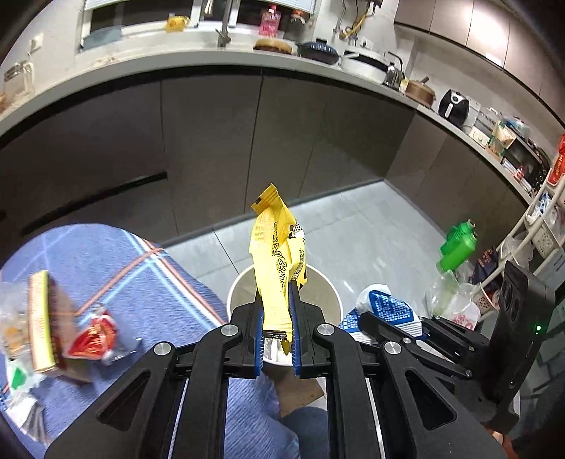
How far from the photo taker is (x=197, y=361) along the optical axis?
0.060 metres

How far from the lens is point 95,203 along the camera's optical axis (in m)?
0.532

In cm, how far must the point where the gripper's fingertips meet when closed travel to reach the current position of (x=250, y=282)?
27.7

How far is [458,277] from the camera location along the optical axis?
1022mm

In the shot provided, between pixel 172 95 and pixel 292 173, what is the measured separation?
68.4 cm

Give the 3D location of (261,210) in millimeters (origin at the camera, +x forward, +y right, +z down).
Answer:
(158, -12, -20)

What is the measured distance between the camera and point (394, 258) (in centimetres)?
113.8

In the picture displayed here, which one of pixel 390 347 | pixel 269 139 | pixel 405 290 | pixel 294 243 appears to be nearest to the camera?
pixel 390 347

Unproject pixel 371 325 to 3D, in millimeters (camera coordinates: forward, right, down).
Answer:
(155, 76, 72)

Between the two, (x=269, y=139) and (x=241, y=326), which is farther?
(x=269, y=139)

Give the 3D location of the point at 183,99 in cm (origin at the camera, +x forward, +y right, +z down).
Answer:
(50.1, -28.2, -40.6)

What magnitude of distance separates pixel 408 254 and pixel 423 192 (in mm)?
627

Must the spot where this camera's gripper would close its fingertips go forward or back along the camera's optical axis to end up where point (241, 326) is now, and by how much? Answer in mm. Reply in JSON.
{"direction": "back", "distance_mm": 47}

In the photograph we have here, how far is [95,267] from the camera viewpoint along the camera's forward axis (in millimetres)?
207

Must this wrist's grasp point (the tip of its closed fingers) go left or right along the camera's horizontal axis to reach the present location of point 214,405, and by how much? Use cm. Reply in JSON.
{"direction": "left", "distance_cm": 1.8}

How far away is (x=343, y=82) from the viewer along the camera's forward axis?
74.8cm

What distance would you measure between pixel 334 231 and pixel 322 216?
0.120m

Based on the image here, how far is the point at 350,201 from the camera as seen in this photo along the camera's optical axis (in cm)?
142.0

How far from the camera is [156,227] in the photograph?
2.598 ft

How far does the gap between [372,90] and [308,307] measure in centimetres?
119.9

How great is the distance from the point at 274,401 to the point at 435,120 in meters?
1.831

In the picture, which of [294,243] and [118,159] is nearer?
[294,243]

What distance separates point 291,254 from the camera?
0.135 meters

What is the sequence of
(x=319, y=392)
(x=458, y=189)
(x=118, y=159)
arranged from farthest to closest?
(x=458, y=189) > (x=118, y=159) > (x=319, y=392)

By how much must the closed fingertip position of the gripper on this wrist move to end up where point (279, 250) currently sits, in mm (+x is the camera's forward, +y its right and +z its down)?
(7, 1, -26)

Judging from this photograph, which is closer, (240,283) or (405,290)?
(240,283)

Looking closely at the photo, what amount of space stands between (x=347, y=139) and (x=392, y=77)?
819 millimetres
